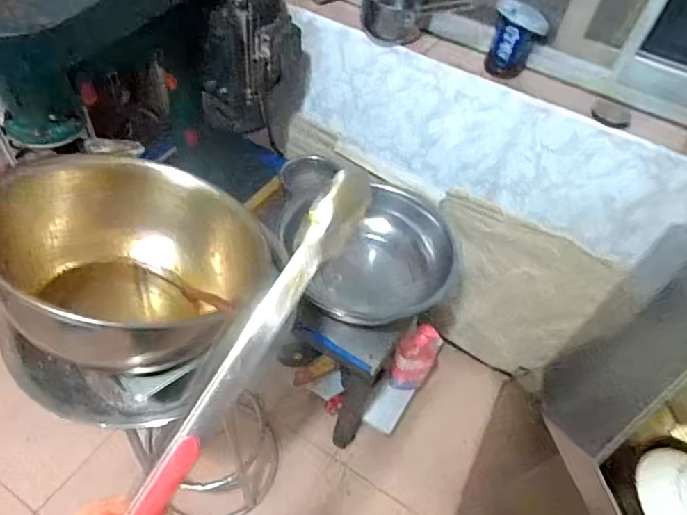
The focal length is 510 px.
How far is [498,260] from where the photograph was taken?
57.71 inches

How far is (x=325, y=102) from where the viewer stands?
1.46m

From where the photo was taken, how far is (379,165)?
1498 mm

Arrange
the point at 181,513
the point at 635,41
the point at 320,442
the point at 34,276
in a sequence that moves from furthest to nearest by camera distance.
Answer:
the point at 320,442, the point at 181,513, the point at 635,41, the point at 34,276

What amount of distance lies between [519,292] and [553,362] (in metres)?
0.63

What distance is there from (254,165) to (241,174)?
1.88 inches

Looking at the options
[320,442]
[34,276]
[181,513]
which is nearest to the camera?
[34,276]

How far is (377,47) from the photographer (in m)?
1.28

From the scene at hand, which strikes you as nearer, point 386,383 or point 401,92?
point 401,92

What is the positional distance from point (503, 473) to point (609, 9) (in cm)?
119.9

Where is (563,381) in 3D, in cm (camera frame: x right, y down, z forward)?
(36.8, 20.9, 85.0)

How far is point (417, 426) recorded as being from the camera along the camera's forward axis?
1.51 metres

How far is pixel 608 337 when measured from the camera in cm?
79.1

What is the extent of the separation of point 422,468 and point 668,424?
0.77 meters

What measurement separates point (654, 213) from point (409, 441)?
88.7 centimetres

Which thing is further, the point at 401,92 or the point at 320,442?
the point at 320,442

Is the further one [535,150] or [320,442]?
[320,442]

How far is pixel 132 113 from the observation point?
1663 mm

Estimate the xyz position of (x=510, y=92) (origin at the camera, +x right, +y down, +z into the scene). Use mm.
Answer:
(373, -370, 1172)

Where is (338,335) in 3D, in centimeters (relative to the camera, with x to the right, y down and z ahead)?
(-1.3, 18.8, 121.0)

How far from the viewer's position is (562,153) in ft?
3.93

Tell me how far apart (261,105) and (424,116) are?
419 millimetres

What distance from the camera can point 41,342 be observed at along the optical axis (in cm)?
64.2
